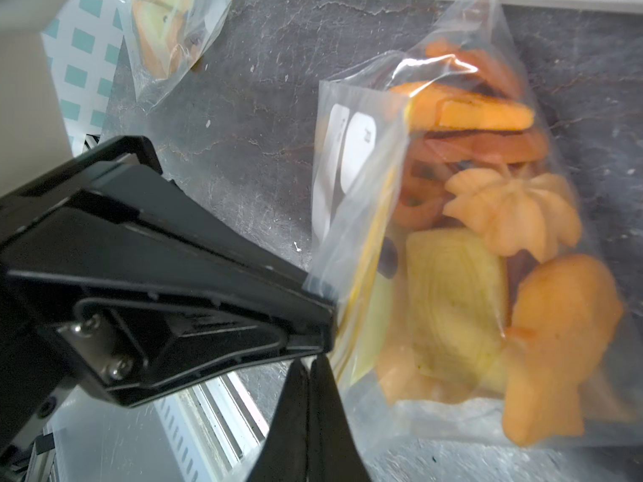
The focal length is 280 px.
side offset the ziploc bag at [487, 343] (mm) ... 63 right
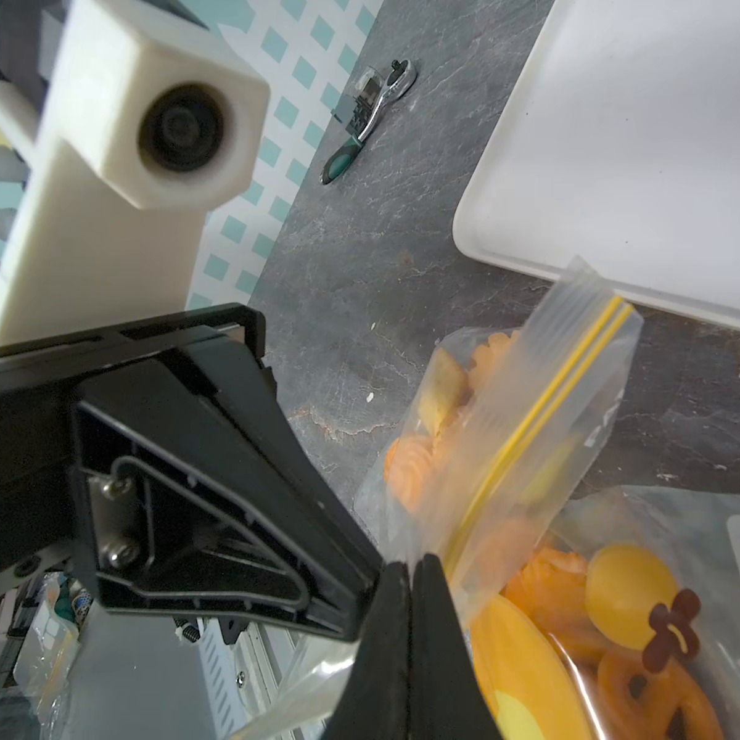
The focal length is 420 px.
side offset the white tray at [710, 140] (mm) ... 143 right
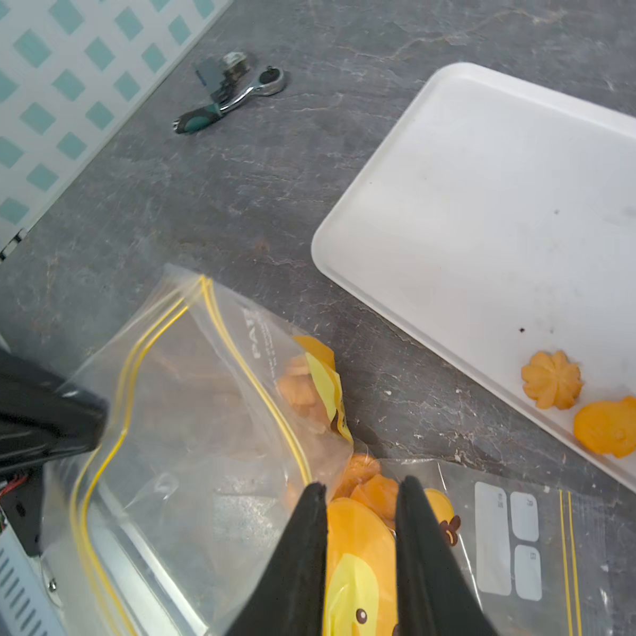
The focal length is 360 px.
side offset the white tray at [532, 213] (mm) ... 161 right
